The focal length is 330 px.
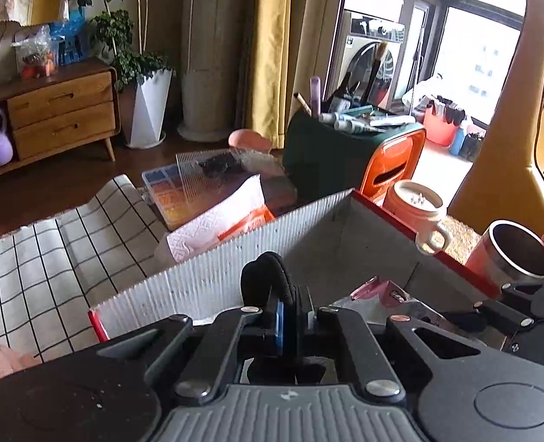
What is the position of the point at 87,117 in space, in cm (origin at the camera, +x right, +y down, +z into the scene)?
(-81.0, -44.4, 120.2)

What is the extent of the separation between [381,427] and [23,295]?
0.394 meters

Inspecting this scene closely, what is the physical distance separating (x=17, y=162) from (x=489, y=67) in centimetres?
306.3

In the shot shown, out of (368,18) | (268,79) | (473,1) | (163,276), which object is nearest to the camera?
(163,276)

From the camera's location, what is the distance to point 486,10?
165.9 centimetres

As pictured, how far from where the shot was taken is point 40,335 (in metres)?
0.257

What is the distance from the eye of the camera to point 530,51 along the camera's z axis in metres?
0.563

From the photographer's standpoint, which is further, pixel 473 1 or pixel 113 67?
pixel 473 1

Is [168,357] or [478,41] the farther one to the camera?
[478,41]

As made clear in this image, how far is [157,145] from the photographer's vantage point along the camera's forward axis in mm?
1567

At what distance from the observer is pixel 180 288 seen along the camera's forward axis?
0.773 ft

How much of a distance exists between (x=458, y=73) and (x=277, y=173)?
2.556m

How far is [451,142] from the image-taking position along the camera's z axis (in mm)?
2132

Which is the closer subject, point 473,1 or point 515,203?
point 515,203

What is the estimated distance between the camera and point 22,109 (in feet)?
3.178

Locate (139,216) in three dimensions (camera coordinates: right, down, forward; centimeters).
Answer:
(-17.3, -0.5, 39.9)

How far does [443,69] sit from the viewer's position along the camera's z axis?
2.227 metres

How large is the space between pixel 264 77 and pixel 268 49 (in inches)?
5.20

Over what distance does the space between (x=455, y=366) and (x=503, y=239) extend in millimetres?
288

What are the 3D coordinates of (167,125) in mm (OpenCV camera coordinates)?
(-575, -517, 1666)

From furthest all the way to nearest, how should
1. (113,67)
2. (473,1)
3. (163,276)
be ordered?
(473,1) > (113,67) > (163,276)

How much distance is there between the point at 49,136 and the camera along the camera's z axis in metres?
1.117

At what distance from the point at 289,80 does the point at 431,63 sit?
5.261 ft
